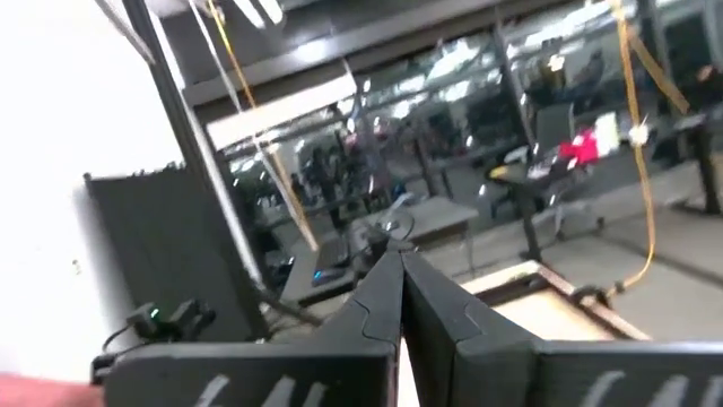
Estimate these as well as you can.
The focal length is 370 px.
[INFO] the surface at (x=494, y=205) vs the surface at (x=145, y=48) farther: surface at (x=494, y=205)
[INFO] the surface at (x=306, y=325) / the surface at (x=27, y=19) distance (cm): 351
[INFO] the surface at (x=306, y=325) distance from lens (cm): 93
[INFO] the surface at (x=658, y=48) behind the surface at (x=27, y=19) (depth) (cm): 92
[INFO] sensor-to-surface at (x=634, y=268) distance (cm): 257
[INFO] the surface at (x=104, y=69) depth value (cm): 328
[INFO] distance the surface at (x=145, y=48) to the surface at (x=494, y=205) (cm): 394
